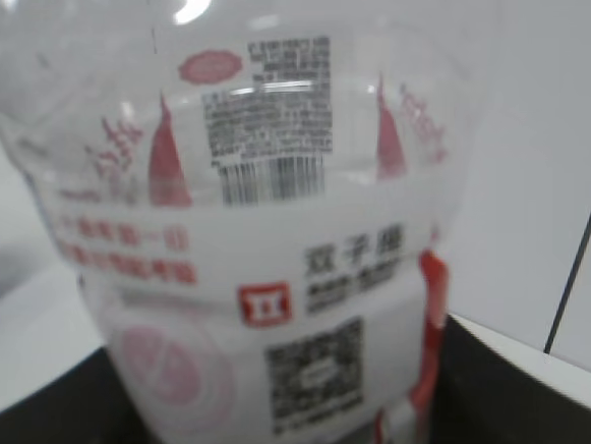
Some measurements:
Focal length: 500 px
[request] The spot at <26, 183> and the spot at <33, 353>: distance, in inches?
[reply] 10.9 in
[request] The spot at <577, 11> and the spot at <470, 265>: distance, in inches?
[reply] 7.4 in
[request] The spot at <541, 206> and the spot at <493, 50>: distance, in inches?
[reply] 4.2 in
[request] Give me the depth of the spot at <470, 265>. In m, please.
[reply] 0.383 m
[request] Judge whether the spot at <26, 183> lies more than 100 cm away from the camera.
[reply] no
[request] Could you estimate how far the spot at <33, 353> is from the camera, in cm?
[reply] 37.1 cm
